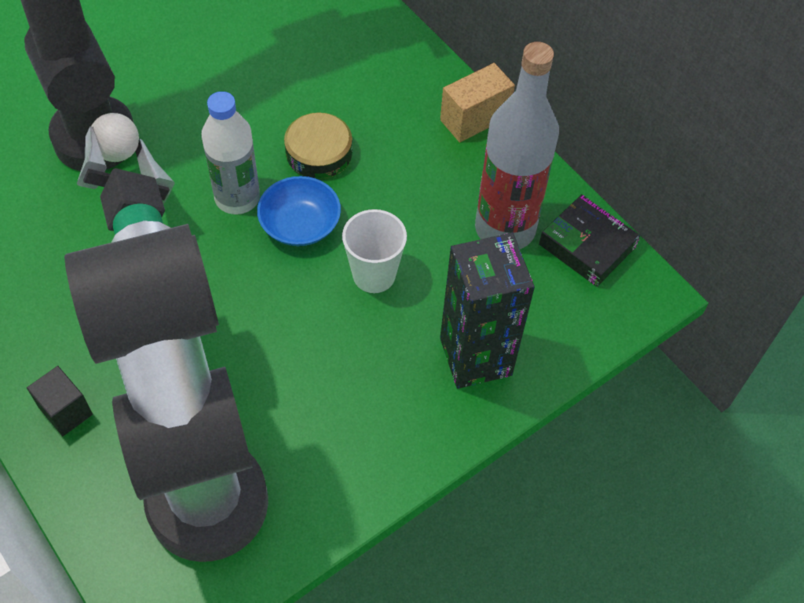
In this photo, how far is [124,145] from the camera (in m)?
1.261

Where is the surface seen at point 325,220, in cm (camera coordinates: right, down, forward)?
(-9.4, -10.0, 133.2)

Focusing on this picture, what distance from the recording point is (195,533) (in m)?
1.096

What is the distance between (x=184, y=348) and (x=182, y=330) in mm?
25

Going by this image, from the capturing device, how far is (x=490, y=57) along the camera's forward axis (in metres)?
1.918

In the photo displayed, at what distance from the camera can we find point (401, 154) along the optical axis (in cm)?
139.6

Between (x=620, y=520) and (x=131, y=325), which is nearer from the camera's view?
(x=131, y=325)

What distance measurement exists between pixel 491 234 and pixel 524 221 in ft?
0.161

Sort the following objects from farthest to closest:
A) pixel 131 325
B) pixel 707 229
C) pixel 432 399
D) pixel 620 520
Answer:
1. pixel 620 520
2. pixel 707 229
3. pixel 432 399
4. pixel 131 325

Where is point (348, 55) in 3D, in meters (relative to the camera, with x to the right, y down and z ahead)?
(-0.073, -0.335, 1.482)

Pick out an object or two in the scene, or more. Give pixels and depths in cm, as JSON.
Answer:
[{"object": "block", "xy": [60, 400], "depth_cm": 114.8}, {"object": "bottle", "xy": [519, 154], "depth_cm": 116.4}]

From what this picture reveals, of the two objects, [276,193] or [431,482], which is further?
[276,193]

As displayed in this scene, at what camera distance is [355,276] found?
1270 mm

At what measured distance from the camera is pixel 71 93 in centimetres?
125.1

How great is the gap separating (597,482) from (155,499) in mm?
916

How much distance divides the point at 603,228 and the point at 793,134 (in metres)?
0.300

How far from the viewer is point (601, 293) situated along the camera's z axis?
4.254ft

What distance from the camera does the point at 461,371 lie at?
1.190 metres
